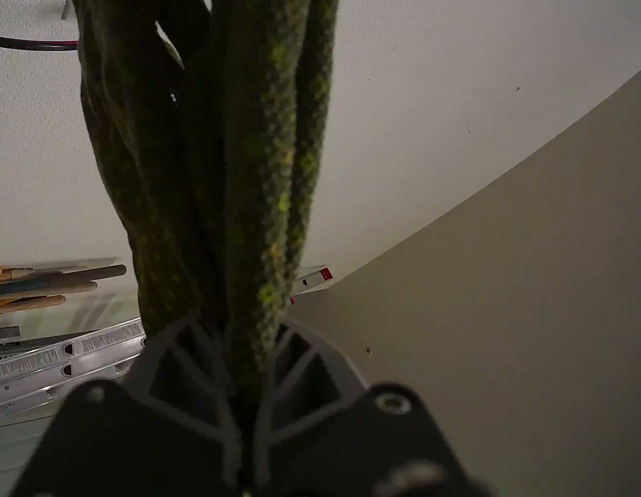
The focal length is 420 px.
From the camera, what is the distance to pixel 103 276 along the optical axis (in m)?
1.151

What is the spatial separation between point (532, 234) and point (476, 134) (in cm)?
72.7

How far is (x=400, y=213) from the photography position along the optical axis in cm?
192.0

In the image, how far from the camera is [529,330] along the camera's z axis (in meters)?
2.000

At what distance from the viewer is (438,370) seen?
2.316 m

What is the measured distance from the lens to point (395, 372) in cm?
249.7

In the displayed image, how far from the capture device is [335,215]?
161.9 cm

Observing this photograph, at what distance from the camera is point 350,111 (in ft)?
3.290

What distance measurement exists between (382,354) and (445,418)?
18.77 inches

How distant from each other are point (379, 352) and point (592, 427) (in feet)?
3.742

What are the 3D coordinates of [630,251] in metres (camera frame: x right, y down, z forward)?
(1.280, 0.030, 1.697)

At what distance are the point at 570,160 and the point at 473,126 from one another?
0.719m

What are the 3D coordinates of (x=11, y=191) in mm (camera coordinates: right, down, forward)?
(-621, -108, 721)

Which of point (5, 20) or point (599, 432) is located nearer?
point (5, 20)

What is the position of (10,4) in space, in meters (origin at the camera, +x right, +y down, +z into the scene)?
(-0.391, -0.313, 0.413)

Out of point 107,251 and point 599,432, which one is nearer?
point 107,251

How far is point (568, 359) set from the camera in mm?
1899

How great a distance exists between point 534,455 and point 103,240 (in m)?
2.151

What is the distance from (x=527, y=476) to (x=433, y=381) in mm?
652

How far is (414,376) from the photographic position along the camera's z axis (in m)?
2.419

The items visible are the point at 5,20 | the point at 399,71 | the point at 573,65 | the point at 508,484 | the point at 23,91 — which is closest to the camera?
the point at 5,20

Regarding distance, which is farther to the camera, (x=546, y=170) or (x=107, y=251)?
(x=546, y=170)

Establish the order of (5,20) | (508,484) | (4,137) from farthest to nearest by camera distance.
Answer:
(508,484)
(4,137)
(5,20)
